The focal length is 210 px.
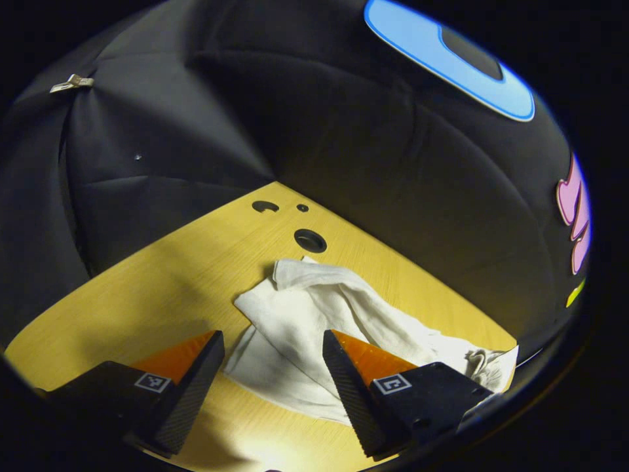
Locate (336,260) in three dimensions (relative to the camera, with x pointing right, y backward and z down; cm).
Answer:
(3.5, -32.3, 4.3)

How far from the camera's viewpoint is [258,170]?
1.398 ft

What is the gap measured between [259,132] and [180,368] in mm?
419

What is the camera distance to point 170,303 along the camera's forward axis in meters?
0.148

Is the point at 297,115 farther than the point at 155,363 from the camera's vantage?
Yes

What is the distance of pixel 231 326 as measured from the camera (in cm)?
16.4

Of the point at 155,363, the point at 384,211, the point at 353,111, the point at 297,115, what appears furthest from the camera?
the point at 384,211

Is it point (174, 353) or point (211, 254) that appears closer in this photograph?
point (174, 353)

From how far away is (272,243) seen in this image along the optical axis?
0.288 meters

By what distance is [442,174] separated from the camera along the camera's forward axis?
273 mm

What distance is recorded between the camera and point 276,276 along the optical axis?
20.4 centimetres

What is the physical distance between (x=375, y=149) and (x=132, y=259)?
1.209 feet

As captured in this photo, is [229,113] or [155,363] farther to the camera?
[229,113]

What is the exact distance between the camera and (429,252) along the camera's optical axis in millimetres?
397

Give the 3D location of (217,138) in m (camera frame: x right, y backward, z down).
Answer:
(-0.187, -0.351, -0.229)

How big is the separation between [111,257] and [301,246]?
52.2cm

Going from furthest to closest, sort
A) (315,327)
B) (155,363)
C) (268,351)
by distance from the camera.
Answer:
(315,327)
(268,351)
(155,363)

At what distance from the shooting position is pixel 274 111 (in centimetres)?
30.6

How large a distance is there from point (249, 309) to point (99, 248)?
52.0cm

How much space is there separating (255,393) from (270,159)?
0.438 meters

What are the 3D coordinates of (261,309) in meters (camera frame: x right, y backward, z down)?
(-0.049, -0.188, 0.082)

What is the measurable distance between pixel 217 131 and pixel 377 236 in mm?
416

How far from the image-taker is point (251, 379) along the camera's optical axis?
4.98 inches
